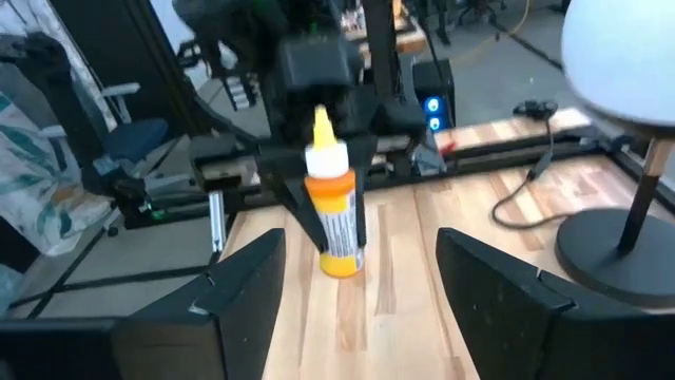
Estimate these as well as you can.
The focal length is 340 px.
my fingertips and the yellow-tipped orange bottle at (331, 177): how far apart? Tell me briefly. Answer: The yellow-tipped orange bottle at (331, 177) is located 11.1 centimetres from the end effector's fingertips.
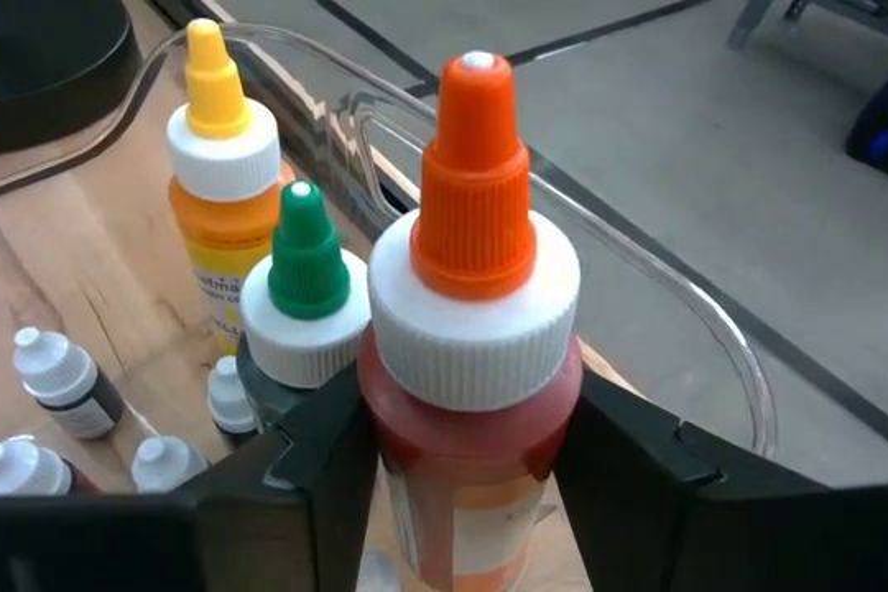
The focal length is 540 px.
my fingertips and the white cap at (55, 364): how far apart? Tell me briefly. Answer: The white cap at (55, 364) is located 12.3 centimetres from the end effector's fingertips.
